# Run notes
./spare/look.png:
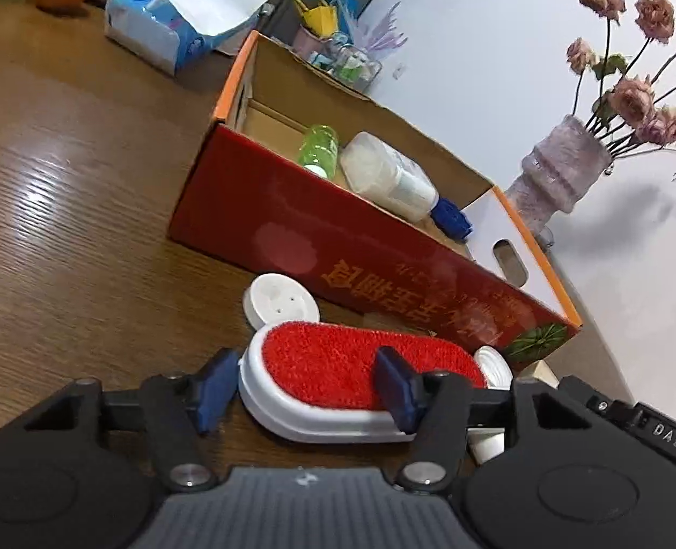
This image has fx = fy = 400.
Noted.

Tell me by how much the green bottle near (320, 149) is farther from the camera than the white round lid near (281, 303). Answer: 10.3 centimeters
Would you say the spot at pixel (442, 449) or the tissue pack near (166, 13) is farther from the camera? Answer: the tissue pack near (166, 13)
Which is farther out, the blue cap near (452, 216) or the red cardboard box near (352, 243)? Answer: the blue cap
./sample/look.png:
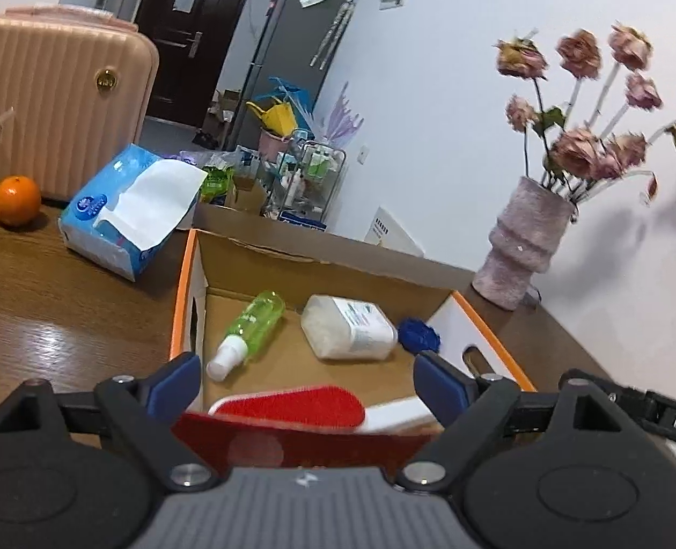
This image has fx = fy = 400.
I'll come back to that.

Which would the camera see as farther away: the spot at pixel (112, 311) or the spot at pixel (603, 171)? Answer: the spot at pixel (603, 171)
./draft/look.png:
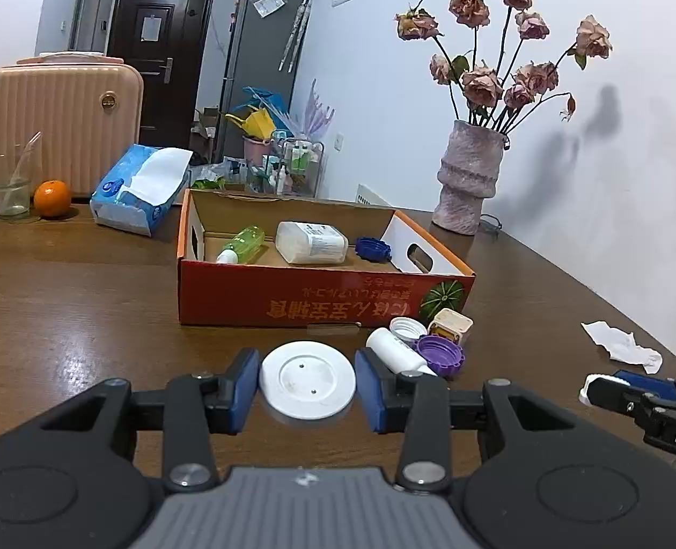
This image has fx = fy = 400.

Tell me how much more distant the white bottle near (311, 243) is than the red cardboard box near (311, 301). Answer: 12.8 centimeters
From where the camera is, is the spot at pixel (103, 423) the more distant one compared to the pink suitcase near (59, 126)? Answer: nope
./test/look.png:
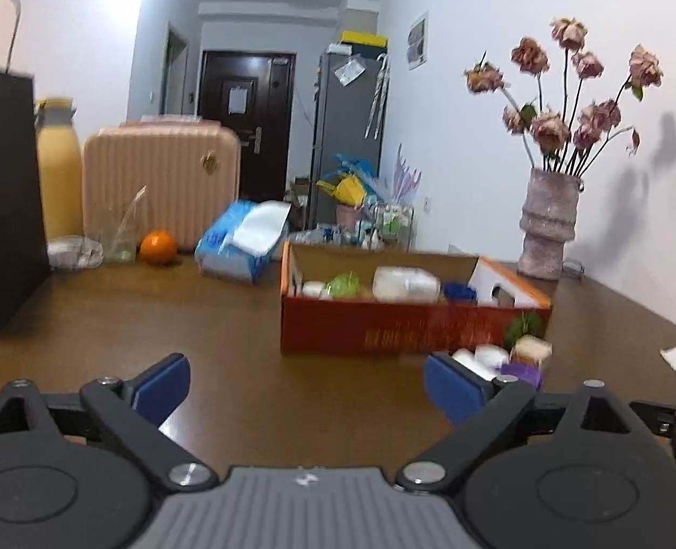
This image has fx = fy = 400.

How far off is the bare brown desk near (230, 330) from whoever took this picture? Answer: 46.3 centimeters
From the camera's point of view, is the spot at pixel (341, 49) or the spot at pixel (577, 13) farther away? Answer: the spot at pixel (341, 49)
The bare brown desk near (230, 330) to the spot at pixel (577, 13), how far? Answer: 124.8 centimeters
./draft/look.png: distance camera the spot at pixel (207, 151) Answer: 369.4 centimeters
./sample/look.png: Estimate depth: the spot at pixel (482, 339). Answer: 43.7 centimeters
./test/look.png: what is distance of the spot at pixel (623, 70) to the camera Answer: 71.8 centimeters
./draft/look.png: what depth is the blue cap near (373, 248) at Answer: 62.0 centimeters
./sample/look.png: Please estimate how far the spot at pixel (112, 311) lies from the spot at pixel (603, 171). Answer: 71.0 centimeters
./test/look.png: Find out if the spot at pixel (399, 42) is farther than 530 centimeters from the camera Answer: nope
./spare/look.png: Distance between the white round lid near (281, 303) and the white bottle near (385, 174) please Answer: 18.8 centimeters
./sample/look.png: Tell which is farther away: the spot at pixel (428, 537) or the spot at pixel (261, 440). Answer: the spot at pixel (261, 440)
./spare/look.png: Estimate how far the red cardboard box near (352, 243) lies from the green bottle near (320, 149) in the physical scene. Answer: 13.1 centimeters
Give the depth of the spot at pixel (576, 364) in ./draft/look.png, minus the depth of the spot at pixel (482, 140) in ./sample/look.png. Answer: -73.8 centimeters
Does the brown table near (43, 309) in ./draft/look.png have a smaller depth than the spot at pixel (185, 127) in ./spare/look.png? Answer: nope
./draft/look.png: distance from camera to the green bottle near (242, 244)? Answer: 49.6 centimeters
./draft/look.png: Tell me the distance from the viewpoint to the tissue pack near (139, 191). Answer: 49.8 centimeters
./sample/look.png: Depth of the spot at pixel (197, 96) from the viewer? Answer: 411.2 centimeters
